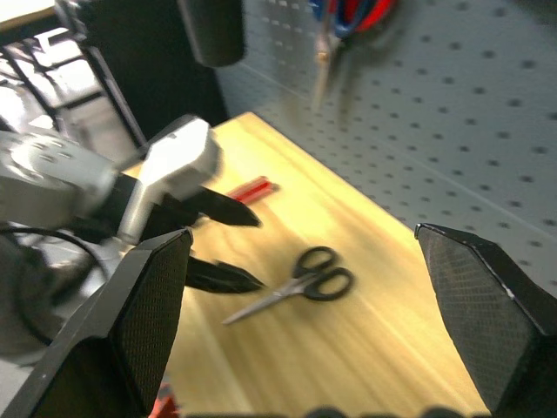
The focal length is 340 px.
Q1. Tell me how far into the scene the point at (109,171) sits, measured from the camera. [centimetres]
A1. roughly 24.4 centimetres

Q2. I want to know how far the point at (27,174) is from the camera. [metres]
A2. roughly 0.215 metres

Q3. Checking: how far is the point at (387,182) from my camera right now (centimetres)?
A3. roughly 36.8 centimetres

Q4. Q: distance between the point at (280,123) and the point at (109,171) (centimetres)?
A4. roughly 33.7 centimetres

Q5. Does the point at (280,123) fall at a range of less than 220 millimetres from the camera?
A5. no

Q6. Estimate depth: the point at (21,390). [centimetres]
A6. roughly 5.4 centimetres

